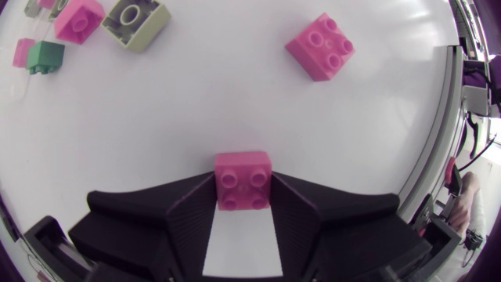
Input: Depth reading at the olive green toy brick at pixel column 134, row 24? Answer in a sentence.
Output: I'd say 7.5 cm.
